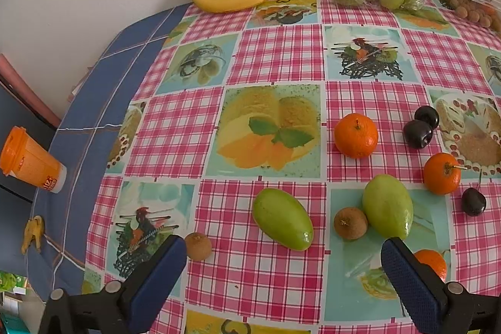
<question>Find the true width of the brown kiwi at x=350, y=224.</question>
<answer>About 2.5 centimeters.</answer>
